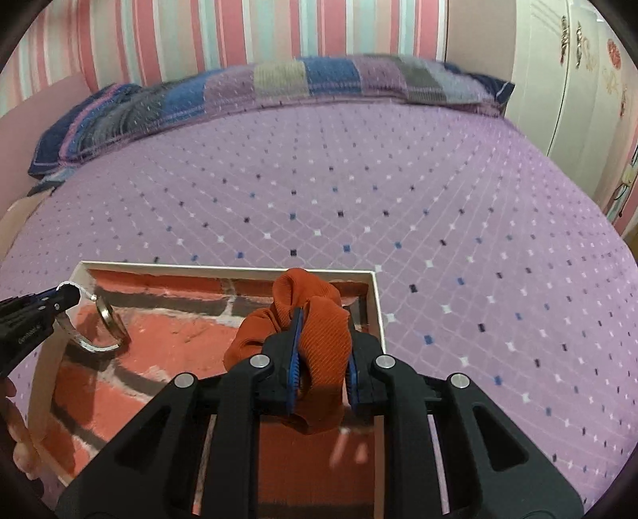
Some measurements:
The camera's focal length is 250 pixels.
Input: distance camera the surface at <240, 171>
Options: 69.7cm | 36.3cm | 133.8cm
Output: 36.3cm
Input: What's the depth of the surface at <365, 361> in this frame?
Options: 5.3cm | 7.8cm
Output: 7.8cm
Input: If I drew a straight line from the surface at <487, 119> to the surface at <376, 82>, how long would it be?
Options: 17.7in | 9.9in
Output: 17.7in
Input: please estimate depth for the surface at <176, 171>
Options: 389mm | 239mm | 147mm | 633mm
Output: 389mm
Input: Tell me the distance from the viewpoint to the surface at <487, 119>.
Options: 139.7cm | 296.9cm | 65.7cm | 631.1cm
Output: 65.7cm
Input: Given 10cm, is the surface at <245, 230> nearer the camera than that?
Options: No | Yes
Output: No
